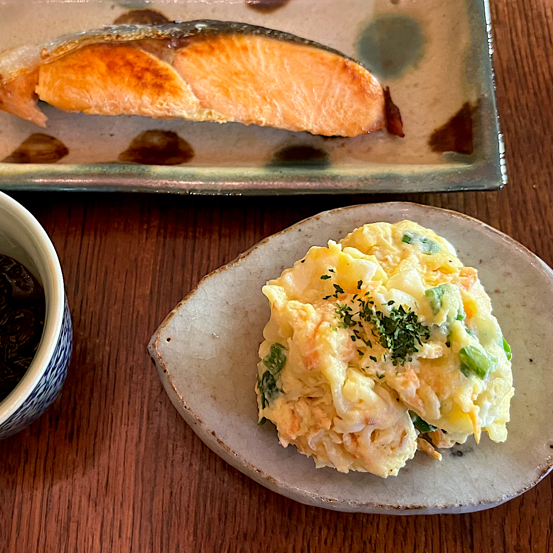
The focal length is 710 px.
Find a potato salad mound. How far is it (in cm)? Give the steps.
Pixel: (382, 352)
Edge pixels: (260, 356), (509, 347)
Apparent span = √((509 - 260)² + (356 - 347)²) = 249 px
Real span ≈ 7.2 cm
Depth = focal length × real span / apparent span = 710 × 7.2 / 249 = 20.5 cm
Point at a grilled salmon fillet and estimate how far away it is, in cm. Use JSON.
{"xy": [192, 77], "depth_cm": 27.9}
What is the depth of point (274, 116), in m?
0.274
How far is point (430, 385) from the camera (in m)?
0.199
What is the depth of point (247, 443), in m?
0.211
